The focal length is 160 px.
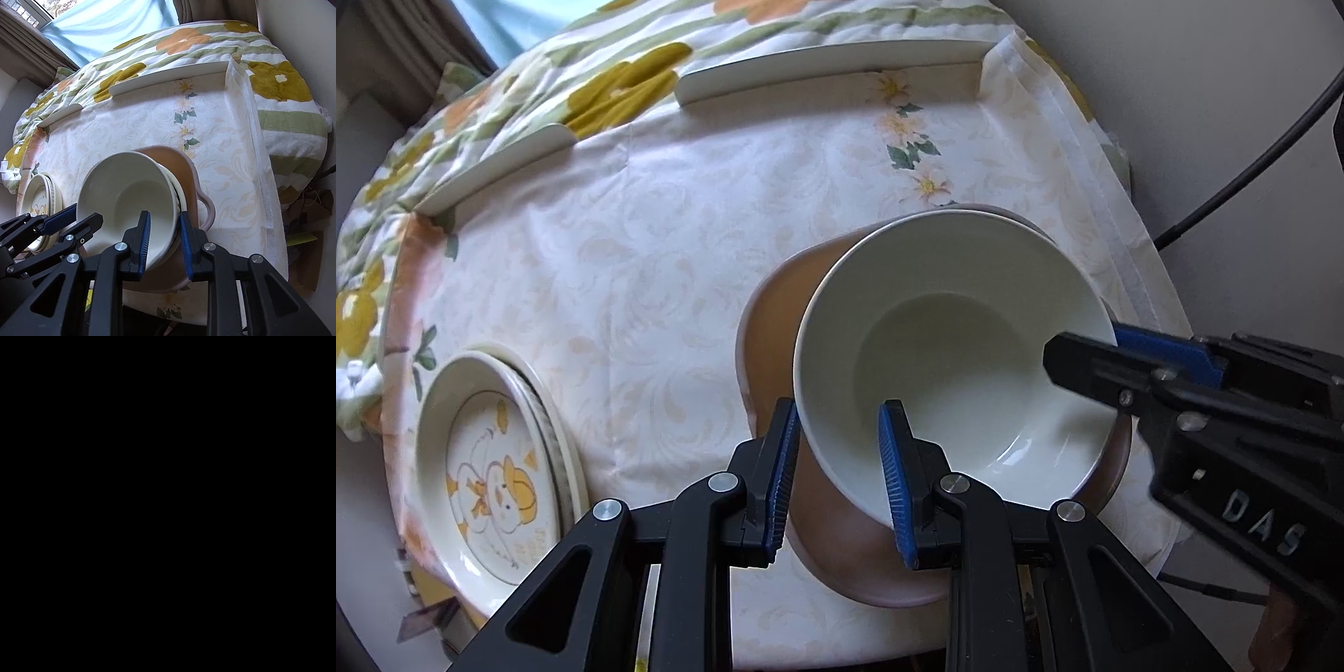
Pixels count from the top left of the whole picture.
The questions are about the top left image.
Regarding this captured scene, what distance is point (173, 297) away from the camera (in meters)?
0.153

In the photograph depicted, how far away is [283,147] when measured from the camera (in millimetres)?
353

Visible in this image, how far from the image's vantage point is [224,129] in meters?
0.215

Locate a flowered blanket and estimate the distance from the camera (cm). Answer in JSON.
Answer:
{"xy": [279, 85], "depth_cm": 39.3}

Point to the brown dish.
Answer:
[189, 175]

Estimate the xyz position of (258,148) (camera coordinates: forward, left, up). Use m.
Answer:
(0.152, -0.099, 0.022)

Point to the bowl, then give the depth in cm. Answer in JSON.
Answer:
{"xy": [127, 199], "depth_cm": 16.5}

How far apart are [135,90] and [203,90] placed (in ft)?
0.478

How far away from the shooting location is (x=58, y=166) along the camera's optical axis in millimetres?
329

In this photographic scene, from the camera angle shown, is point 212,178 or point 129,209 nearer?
point 129,209

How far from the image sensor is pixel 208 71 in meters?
0.244

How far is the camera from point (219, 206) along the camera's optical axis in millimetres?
181

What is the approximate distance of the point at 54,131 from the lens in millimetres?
408

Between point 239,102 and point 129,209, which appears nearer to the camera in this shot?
point 129,209

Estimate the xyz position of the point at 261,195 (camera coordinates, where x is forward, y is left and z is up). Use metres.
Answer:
(0.153, -0.104, -0.030)

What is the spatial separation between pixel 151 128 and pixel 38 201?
332 mm

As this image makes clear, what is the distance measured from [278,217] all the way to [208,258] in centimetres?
10.1

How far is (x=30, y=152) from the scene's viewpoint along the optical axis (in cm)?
40.3

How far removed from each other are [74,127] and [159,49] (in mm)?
669

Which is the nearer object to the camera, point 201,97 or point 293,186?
point 201,97
